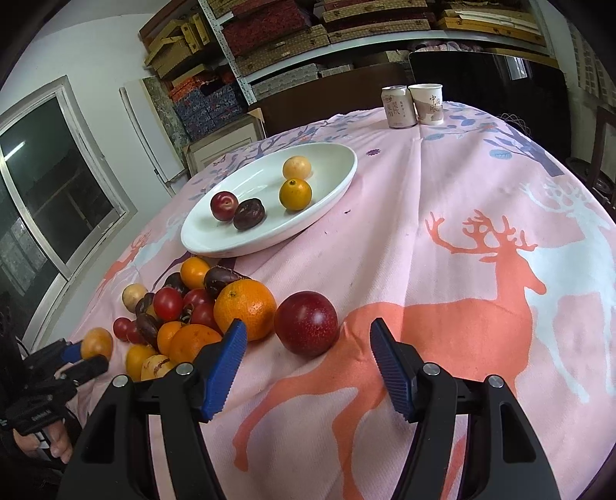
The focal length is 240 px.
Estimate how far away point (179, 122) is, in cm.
133.7
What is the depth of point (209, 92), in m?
1.236
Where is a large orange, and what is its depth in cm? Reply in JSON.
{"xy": [245, 310], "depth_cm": 15.1}
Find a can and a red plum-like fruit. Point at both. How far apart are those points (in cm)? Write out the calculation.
Can: pixel (399, 106), depth ~ 37.1 cm
Red plum-like fruit: pixel (306, 322), depth ~ 12.9 cm
Gap in the image plane ~ 38.6 cm
Depth gap = 37.1 - 12.9 = 24.2 cm
Distance = sqrt(gap in the image plane**2 + depth gap**2) = sqrt(38.6**2 + 24.2**2) = 45.6 cm
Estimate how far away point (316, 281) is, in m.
0.191
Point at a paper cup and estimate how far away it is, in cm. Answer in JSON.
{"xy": [426, 103], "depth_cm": 34.2}
